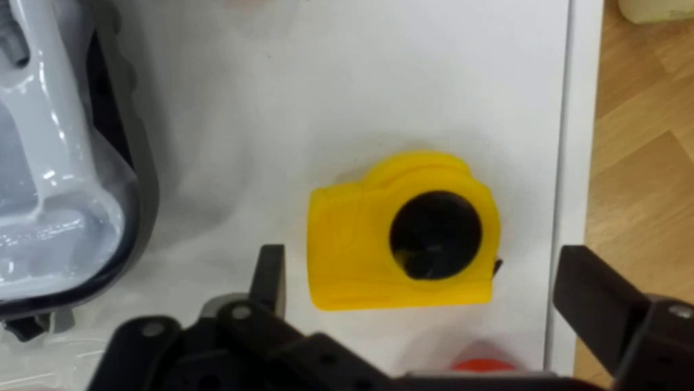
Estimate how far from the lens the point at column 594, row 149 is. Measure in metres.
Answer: Close to 0.284 metres.
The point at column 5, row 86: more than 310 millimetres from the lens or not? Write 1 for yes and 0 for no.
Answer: 0
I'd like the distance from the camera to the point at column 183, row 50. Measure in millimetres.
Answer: Roughly 185 millimetres from the viewpoint.
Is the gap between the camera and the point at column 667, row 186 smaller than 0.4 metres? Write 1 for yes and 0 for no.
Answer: 1
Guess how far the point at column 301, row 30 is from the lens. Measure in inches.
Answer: 7.2 inches.
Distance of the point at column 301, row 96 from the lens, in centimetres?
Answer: 18.7 centimetres.
